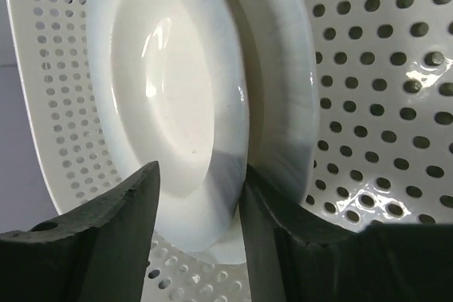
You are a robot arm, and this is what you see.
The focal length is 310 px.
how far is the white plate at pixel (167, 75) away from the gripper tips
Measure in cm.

9.1 centimetres

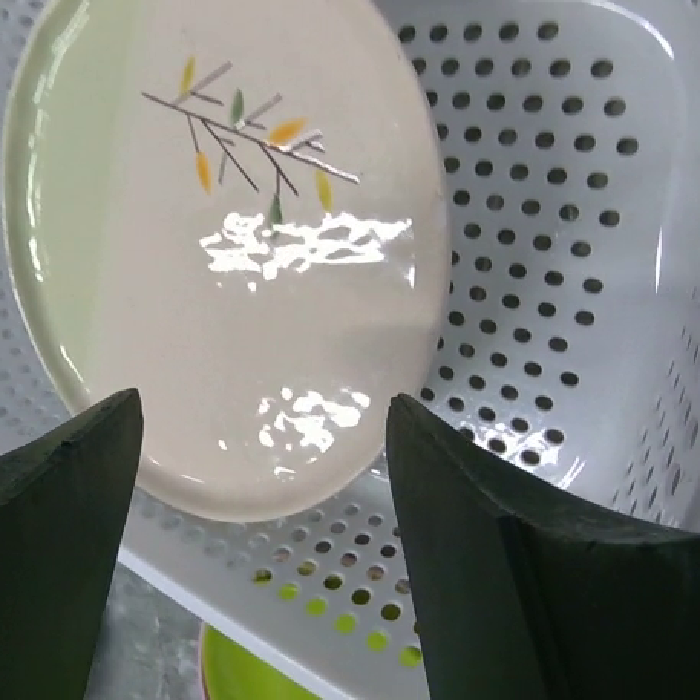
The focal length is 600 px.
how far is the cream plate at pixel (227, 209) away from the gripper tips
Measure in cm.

7.9 centimetres

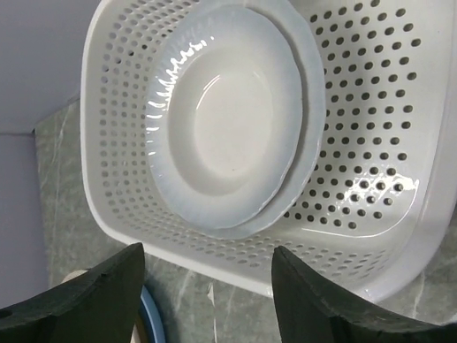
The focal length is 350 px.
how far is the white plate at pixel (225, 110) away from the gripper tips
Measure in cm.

20.7 centimetres

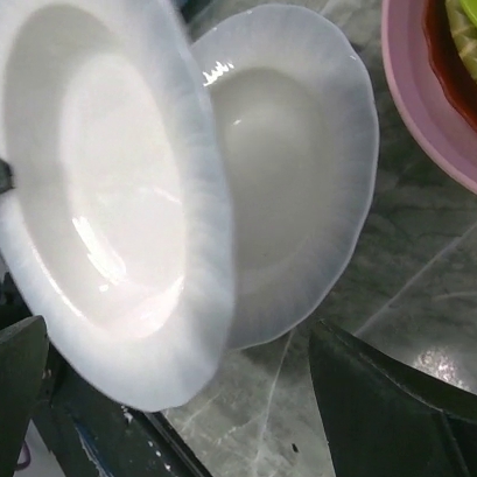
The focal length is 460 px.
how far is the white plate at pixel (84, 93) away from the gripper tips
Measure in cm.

12.9 centimetres

